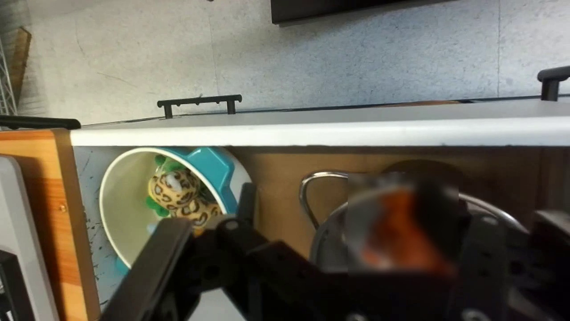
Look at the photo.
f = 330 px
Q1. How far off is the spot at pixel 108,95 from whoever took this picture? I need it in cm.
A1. 98.4

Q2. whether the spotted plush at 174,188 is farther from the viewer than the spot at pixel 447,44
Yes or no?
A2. no

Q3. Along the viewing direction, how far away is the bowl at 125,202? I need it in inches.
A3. 11.5

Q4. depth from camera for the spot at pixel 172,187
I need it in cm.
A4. 23.7

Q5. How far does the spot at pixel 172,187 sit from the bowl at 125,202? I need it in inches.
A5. 3.3

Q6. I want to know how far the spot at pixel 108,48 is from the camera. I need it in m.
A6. 0.949

